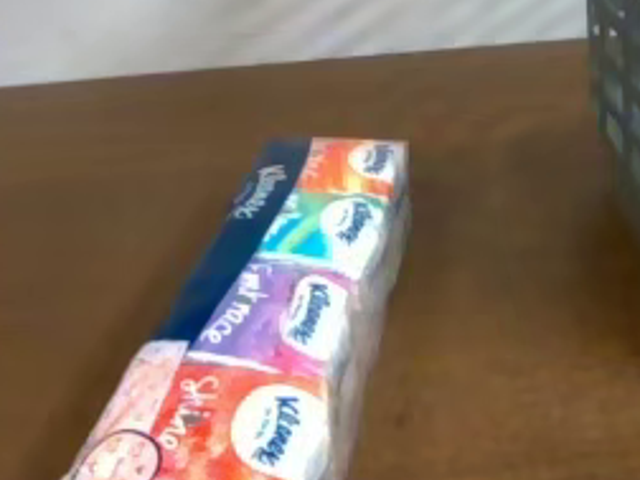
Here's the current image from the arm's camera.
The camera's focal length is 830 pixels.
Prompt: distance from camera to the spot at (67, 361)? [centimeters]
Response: About 36.5 centimeters.

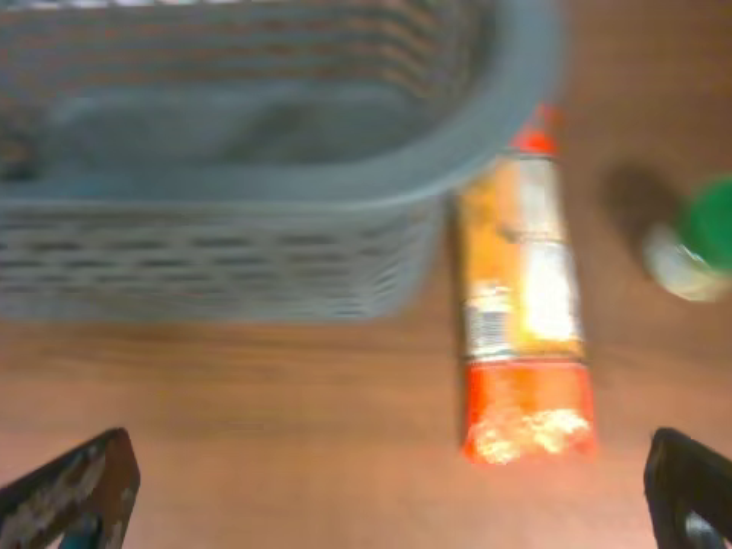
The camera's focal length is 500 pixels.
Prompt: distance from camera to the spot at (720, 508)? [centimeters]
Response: About 7.0 centimeters.

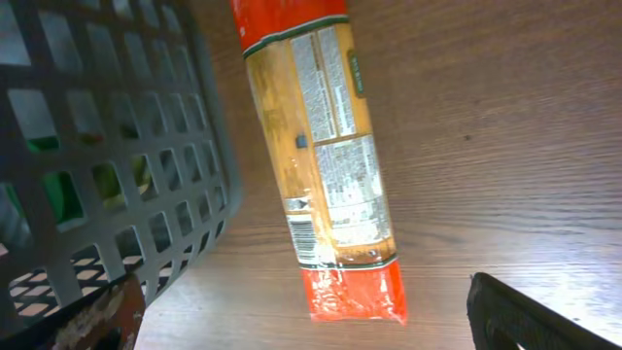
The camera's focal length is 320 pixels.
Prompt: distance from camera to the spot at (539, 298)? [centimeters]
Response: About 23.4 centimeters.

